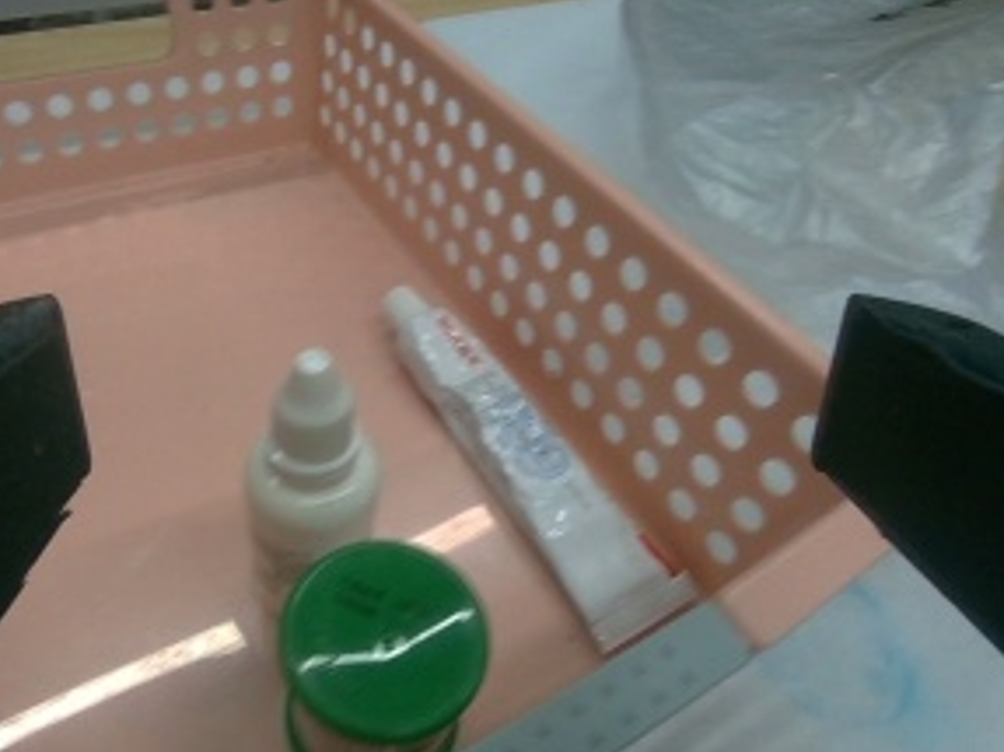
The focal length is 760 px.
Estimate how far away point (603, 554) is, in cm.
20.7
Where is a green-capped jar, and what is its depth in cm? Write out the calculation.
Position in the image: (383, 634)
Endpoints: (285, 670), (488, 657)
Size in the image = sqrt((488 - 285)**2 + (670 - 657)**2) = 203 px
Real size ~ 3.7 cm
Depth = focal length * real size / size in the image = 760 * 3.7 / 203 = 13.9 cm
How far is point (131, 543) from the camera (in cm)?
20.7
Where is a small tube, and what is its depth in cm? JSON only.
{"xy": [627, 589], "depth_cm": 20.3}
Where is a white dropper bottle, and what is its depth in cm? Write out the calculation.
Position in the image: (313, 466)
Endpoints: (246, 489), (378, 473)
Size in the image = sqrt((378 - 246)**2 + (489 - 473)**2) = 133 px
Real size ~ 2.9 cm
Depth = focal length * real size / size in the image = 760 * 2.9 / 133 = 16.6 cm
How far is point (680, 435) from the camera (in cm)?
20.1
